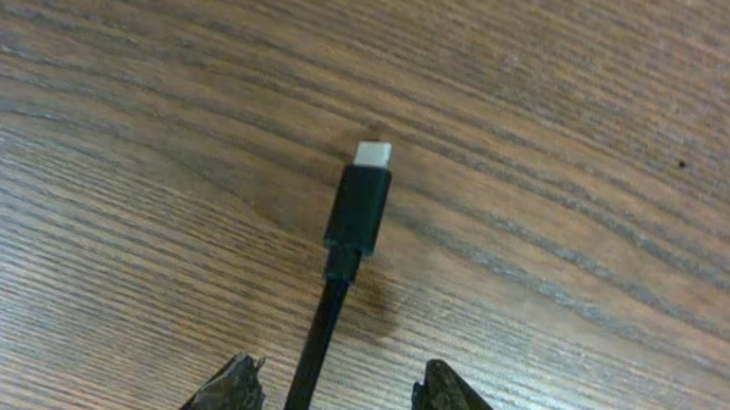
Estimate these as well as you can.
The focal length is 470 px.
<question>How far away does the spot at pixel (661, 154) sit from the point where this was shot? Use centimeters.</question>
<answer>Roughly 11.8 cm from the viewpoint.</answer>
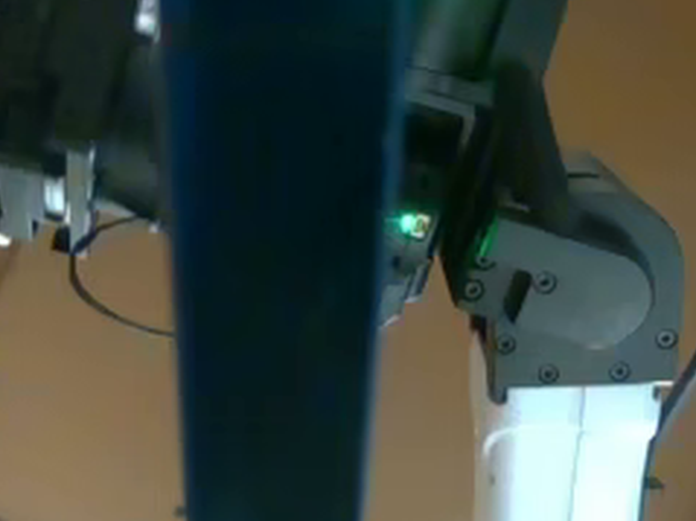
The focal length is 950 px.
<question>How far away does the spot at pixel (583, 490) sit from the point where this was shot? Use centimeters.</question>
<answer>Roughly 33.7 cm from the viewpoint.</answer>
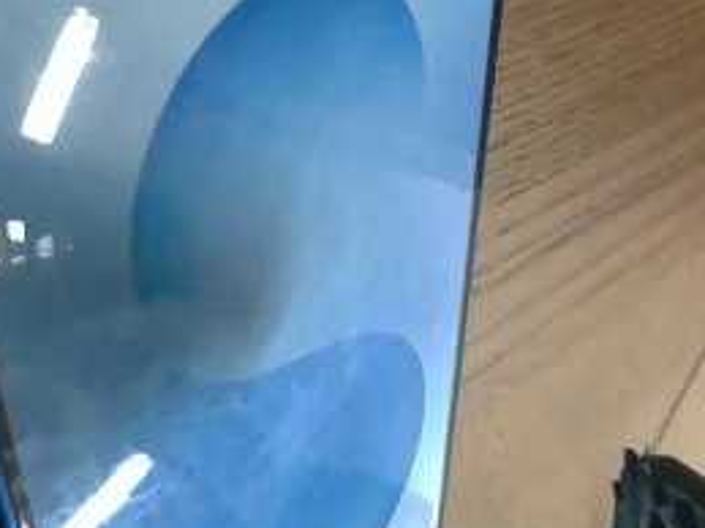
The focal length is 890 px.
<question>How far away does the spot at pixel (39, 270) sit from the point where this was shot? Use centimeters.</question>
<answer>Roughly 7.3 cm from the viewpoint.</answer>
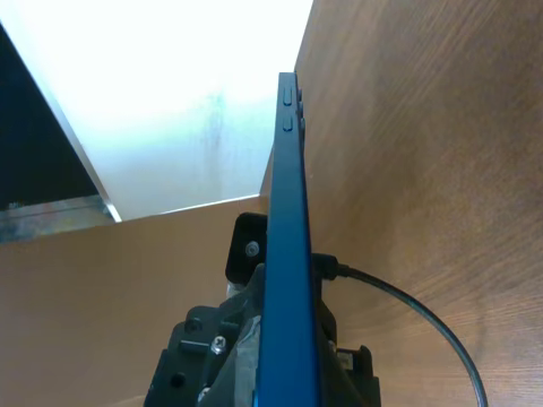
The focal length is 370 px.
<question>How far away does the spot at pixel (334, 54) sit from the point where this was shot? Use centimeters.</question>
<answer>Roughly 46.9 cm from the viewpoint.</answer>
